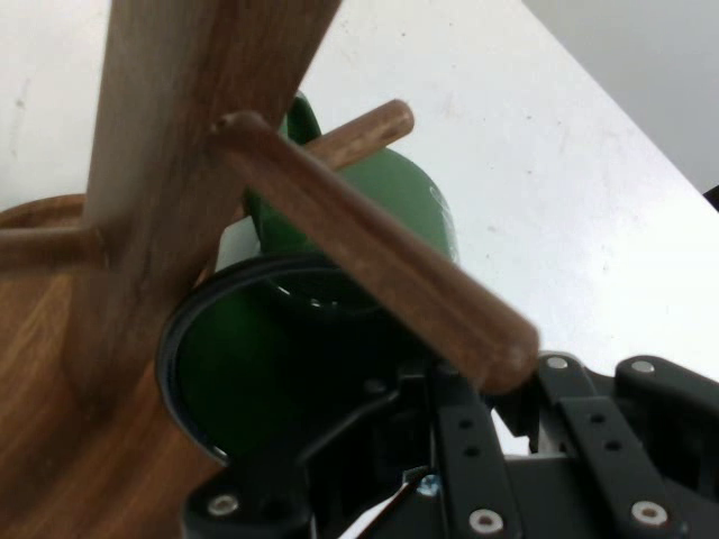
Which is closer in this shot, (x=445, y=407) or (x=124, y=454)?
(x=445, y=407)

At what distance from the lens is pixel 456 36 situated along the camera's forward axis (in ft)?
1.576

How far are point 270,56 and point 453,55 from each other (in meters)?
0.400

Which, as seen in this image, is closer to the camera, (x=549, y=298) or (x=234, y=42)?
(x=234, y=42)

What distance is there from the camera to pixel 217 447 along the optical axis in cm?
18.9

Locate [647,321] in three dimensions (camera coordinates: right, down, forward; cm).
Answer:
(18.9, 3.5, 45.0)

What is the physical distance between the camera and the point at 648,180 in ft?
1.692

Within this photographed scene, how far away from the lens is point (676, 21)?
2.226 feet

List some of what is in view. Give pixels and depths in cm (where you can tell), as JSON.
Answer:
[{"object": "thick peg", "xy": [371, 258], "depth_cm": 8.6}, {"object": "green mug", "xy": [393, 192]}, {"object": "post", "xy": [180, 145], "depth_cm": 10.8}]

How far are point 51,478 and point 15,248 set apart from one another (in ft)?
0.459

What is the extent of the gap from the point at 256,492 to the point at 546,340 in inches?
12.52

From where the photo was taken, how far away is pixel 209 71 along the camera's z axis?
9.4 centimetres

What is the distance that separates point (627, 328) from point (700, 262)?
111 mm

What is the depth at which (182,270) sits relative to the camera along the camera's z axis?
158mm

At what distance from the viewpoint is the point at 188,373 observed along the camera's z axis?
0.184m

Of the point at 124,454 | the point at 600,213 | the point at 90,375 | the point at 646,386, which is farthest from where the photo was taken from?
the point at 600,213

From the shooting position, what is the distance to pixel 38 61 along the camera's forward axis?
0.322 meters

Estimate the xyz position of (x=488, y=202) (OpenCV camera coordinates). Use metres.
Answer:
(0.081, -0.042, 0.428)
